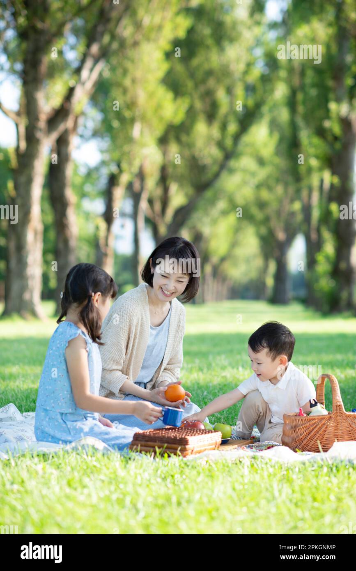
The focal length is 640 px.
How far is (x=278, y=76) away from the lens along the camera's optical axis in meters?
27.6

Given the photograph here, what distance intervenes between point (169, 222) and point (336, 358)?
22559 mm

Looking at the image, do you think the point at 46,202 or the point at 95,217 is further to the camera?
the point at 46,202

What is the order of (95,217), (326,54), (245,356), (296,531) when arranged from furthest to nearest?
(95,217) → (326,54) → (245,356) → (296,531)

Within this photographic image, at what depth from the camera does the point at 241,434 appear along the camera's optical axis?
5.00 m

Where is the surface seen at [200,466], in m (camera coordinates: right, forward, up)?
(0.13, 3.68, -1.04)

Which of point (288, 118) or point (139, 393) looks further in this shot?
point (288, 118)

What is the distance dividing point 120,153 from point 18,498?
825 inches

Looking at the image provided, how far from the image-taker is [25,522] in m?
2.73

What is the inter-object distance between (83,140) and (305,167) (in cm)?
899

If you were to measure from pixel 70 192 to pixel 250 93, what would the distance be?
11756mm

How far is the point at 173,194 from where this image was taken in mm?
34000

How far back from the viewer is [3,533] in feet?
8.90

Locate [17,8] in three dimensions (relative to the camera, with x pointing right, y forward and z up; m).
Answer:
(-4.07, 16.11, 7.00)

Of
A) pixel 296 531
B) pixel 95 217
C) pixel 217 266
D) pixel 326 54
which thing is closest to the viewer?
pixel 296 531

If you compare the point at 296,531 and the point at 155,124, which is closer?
the point at 296,531

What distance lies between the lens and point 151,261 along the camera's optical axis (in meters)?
5.22

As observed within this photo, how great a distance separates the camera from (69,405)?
13.3ft

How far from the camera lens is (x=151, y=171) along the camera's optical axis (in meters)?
26.8

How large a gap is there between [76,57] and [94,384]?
56.1 feet

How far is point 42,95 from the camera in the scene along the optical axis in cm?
1670

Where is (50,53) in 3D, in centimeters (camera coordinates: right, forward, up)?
(-353, 1762, 641)

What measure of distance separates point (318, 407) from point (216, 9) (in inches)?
983
